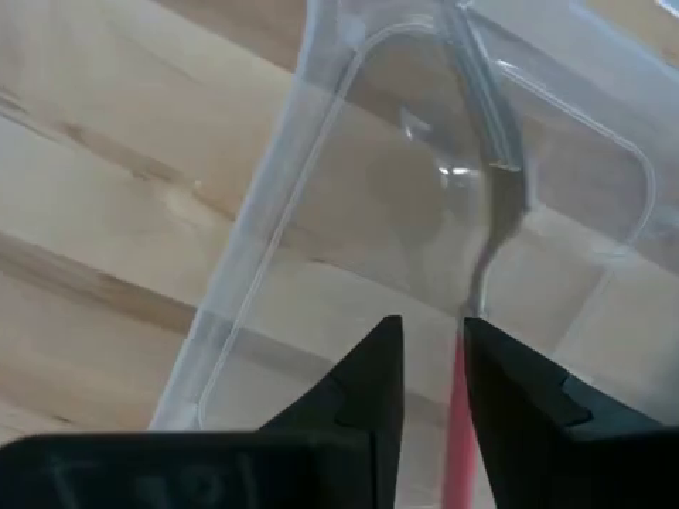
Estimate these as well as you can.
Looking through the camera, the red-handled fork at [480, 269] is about seven inches away.
